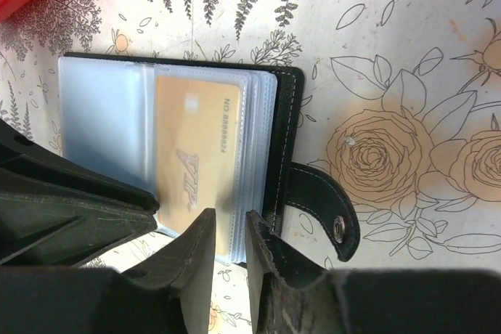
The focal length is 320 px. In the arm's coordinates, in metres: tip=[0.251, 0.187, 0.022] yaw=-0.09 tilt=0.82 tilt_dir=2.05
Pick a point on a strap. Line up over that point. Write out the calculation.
Strap: at (315, 194)
Going straight down, the gripper lands at: (233, 214)
Error right in the image ≈ 0.035 m
Error up in the image ≈ 0.011 m
Image right, in the arm's axes = (cos(yaw), sin(yaw)) = (cos(-0.09), sin(-0.09)) = (0.996, -0.090)
Image up, in the arm's axes = (-sin(yaw), cos(yaw)) = (0.090, 0.996)
Move = error right × image right + error up × image up = 0.035 × (0.996, -0.090) + 0.011 × (0.090, 0.996) = (0.036, 0.008) m
Goal = tip + move = (0.251, 0.187) + (0.036, 0.008) = (0.287, 0.195) m
Length of the move = √(0.036² + 0.008²) = 0.037 m
Lined up to begin with (within 0.02 m)? 0.037 ≥ 0.02, so no
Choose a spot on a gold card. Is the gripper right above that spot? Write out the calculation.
Gold card: at (197, 104)
Going straight down, the gripper lands at: (233, 214)
Error right in the image ≈ -0.018 m
Error up in the image ≈ 0.052 m
Image right, in the arm's axes = (cos(yaw), sin(yaw)) = (cos(-0.09), sin(-0.09)) = (0.996, -0.090)
Image up, in the arm's axes = (-sin(yaw), cos(yaw)) = (0.090, 0.996)
Move = error right × image right + error up × image up = -0.018 × (0.996, -0.090) + 0.052 × (0.090, 0.996) = (-0.013, 0.053) m
Goal = tip + move = (0.251, 0.187) + (-0.013, 0.053) = (0.238, 0.240) m
Length of the move = √((-0.013)² + 0.053²) = 0.055 m
Lined up (within 0.02 m)? 0.055 ≥ 0.02, so no
